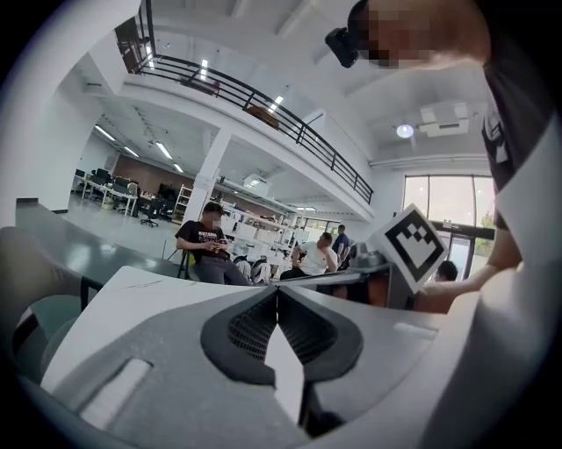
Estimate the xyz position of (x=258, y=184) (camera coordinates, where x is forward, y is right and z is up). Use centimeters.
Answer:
(239.7, -36.7, 70.4)

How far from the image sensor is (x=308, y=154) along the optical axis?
2.564m

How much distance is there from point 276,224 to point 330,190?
5.414 feet

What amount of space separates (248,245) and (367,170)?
5175 mm

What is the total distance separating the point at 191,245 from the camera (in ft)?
3.510

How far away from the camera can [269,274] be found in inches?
98.39

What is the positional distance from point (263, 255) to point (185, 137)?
3497mm

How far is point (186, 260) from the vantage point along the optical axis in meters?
1.020

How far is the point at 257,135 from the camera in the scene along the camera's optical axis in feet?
6.879

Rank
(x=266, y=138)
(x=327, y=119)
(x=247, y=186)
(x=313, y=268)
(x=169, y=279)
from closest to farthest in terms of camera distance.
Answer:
(x=169, y=279) → (x=313, y=268) → (x=266, y=138) → (x=247, y=186) → (x=327, y=119)

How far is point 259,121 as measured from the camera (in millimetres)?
1987

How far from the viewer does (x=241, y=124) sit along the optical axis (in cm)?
192.7

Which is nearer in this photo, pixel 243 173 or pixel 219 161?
pixel 219 161

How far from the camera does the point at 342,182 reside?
3.189 m

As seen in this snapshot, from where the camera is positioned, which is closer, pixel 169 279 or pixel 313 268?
pixel 169 279

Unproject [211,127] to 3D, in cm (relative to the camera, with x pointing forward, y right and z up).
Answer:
(181.7, -113.2, 160.5)

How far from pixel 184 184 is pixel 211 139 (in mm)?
3510

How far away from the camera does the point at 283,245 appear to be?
2.893m

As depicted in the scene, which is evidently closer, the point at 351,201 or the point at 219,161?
the point at 219,161

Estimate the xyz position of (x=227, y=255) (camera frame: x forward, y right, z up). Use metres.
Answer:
(1.361, -0.546, -0.362)

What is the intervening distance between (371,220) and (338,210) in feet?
4.415

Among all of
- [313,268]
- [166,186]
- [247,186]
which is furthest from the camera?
[166,186]

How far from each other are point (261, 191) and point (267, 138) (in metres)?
1.005
